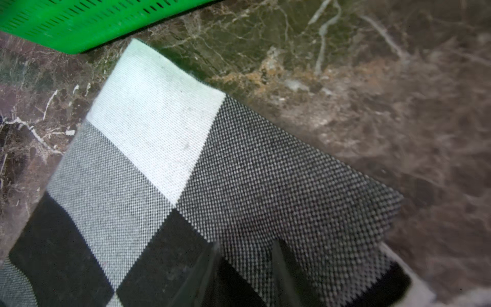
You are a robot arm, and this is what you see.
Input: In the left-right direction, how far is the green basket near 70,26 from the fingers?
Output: Approximately 0.159 m left.
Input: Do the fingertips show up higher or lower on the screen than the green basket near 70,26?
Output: In the picture, the fingertips appear lower than the green basket near 70,26.
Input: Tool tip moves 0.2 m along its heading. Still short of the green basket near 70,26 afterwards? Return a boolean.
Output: False
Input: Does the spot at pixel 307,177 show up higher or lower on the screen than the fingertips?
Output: In the image, the spot at pixel 307,177 appears higher than the fingertips.
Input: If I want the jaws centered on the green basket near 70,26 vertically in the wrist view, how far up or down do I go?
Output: Approximately 0.115 m up.
